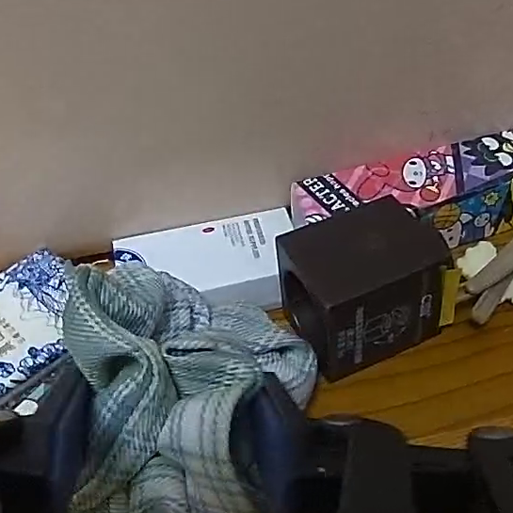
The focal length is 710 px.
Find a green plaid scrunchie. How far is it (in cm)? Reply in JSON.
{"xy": [170, 375], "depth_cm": 14.1}
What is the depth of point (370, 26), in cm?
19.1
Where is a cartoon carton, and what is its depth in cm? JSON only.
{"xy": [453, 168], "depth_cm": 21.7}
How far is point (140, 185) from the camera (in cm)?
21.9
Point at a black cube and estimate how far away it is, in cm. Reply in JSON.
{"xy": [369, 282], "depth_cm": 17.7}
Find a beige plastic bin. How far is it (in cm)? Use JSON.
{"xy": [218, 38], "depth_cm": 18.7}
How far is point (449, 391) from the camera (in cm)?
18.1
